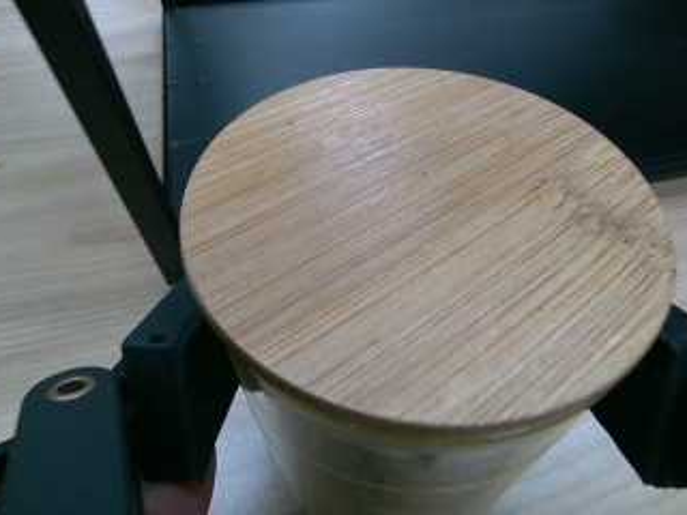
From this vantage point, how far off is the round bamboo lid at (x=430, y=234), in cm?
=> Approximately 6.4 cm.
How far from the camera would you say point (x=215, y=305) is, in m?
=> I'd say 0.057 m.
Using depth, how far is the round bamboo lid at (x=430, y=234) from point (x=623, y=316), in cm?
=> About 2.6 cm.
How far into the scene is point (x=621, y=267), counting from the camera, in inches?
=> Estimated at 2.4 in.
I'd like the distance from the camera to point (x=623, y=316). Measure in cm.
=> Looks like 5.6 cm.
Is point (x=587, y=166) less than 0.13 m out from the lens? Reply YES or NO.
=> YES
